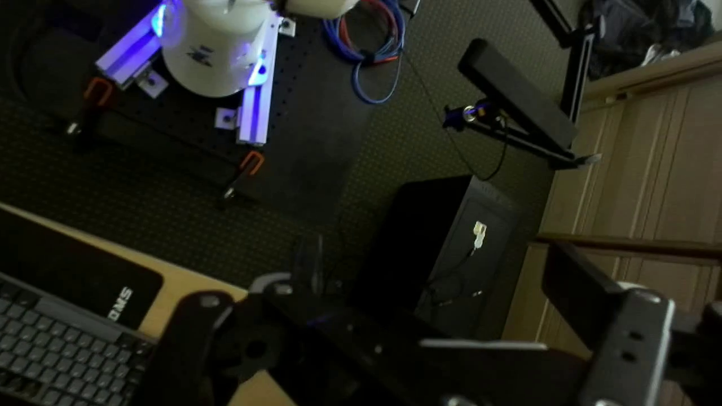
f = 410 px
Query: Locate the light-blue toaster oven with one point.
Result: No light-blue toaster oven visible.
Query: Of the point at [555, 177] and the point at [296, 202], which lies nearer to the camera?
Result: The point at [296, 202].
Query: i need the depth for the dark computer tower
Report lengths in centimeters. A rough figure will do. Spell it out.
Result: One hundred twenty-eight centimetres.
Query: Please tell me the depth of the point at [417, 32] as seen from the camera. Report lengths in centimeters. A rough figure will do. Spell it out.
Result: One hundred seventy-two centimetres.
